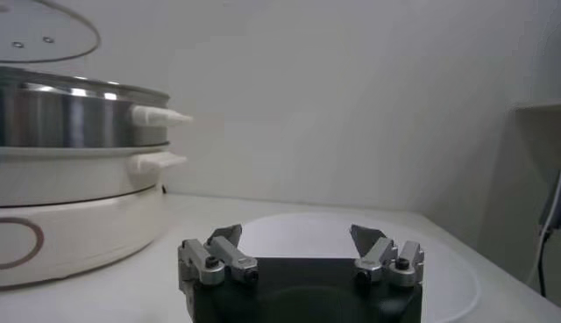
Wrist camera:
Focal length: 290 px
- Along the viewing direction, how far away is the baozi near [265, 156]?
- I don't see the baozi anywhere in the frame.
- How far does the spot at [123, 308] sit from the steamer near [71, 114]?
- Roughly 8.1in in a straight line.
